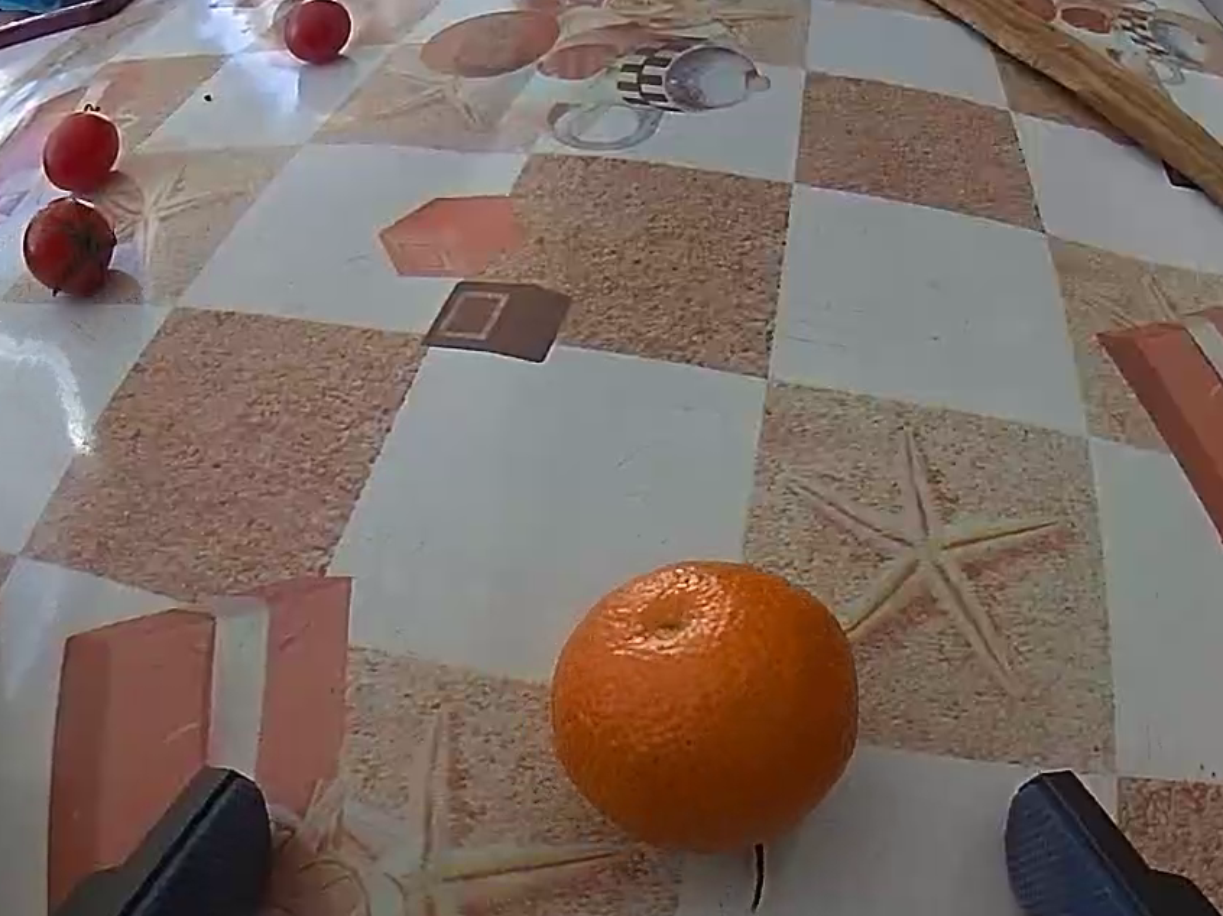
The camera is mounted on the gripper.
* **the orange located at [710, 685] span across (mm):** 34
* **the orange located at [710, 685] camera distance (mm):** 91
